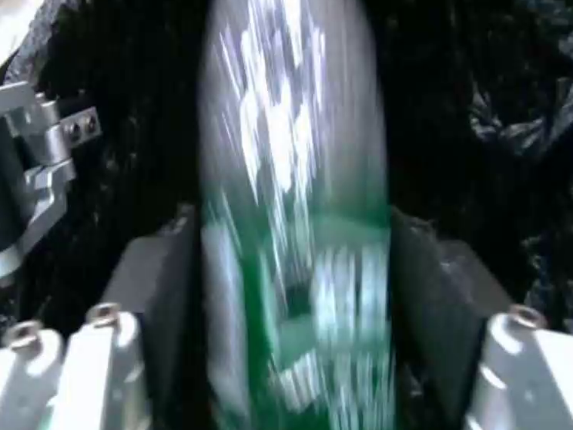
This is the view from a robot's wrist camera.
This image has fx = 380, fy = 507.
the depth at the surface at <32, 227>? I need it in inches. 4.9 in.
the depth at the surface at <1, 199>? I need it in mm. 113 mm.
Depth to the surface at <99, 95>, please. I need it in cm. 17.0 cm.
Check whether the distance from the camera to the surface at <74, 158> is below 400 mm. Yes.
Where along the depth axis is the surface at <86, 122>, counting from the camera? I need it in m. 0.157 m.
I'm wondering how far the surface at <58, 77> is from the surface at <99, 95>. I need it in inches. 0.7 in.
